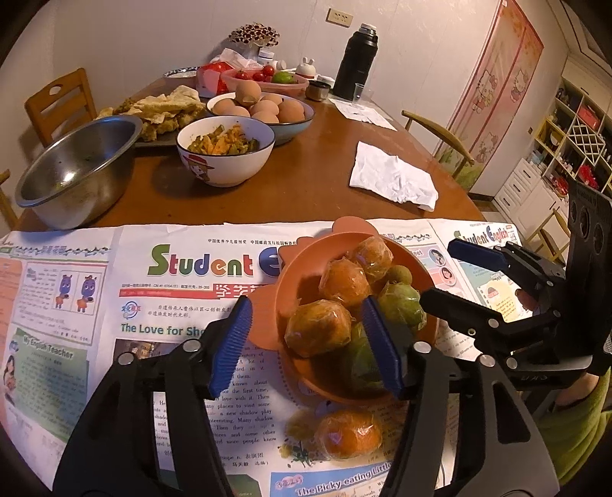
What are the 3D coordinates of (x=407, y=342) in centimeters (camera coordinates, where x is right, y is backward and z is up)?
(3.9, -7.9, -3.8)

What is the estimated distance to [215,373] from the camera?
0.067m

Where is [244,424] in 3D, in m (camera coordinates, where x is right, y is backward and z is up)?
(-0.040, -0.117, -0.118)

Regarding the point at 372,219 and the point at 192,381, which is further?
the point at 372,219

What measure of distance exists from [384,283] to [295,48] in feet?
3.527

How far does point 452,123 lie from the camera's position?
129.6 cm

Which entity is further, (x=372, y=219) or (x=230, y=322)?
(x=372, y=219)

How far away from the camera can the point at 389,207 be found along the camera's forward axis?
1.017 feet

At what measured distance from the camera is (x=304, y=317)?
5.45 inches

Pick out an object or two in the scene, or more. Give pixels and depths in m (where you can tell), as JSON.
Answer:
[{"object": "wrapped orange", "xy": [318, 333], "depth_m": 0.134}, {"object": "black thermos", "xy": [356, 61], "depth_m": 0.582}, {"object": "steel bowl", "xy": [77, 172]}, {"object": "crumpled napkin", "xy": [394, 184], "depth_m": 0.348}, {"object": "orange bowl", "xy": [291, 268], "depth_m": 0.179}]

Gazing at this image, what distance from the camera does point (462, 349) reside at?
0.606 ft

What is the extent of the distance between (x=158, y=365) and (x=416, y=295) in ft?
0.573

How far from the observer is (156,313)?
148 mm

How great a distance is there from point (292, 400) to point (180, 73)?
80.4cm

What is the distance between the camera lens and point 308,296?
0.188 meters

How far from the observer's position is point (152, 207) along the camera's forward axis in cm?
21.9

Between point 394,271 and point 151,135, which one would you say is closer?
point 394,271

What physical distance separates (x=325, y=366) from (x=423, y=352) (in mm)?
95
